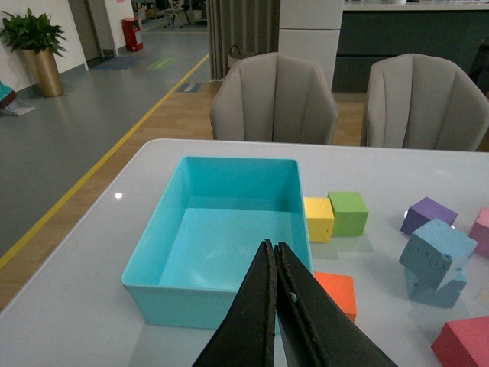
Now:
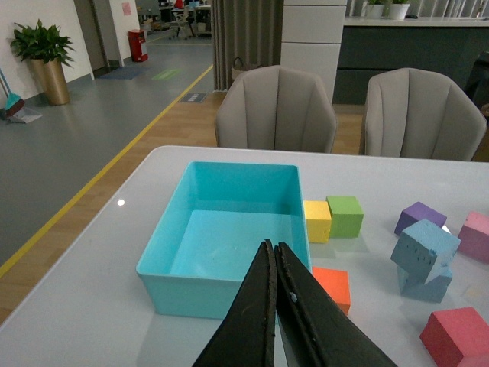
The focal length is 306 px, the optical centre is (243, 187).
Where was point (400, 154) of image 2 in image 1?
[403, 144]
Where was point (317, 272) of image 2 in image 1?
[320, 277]
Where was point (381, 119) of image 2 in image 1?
[384, 108]
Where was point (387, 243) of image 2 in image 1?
[393, 242]
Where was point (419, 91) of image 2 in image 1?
[425, 78]
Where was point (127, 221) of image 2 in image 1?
[117, 221]
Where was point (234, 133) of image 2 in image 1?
[230, 124]
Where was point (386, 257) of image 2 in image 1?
[394, 258]
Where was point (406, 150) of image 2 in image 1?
[410, 139]
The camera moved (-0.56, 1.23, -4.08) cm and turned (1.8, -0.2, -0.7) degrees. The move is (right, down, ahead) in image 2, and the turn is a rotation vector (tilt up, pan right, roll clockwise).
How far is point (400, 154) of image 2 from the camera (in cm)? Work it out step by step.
In image 1: (403, 144)
Lens distortion: small
With the camera's turn undone = (403, 144) rotated by (-1.8, 0.2, 0.7) degrees = (404, 156)
Parallax in x = 404 − 400 = 4 px, too small to triangulate
Depth by eye ≈ 106.4 cm
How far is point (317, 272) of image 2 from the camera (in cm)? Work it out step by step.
In image 1: (320, 277)
Lens distortion: small
With the camera's turn undone = (320, 277) rotated by (-1.8, 0.2, 0.7) degrees = (321, 289)
Parallax in y = 289 − 272 = 17 px
Pixels from centre = 289 − 187 = 102 px
Depth = (focal length × move down − pixels from centre × move ahead) ÷ parallax = (306 × 1.23 − 102 × (-4.08)) ÷ 17 = (376.38 − (-416.16)) ÷ 17 = 792.54 ÷ 17 = 46.6 cm
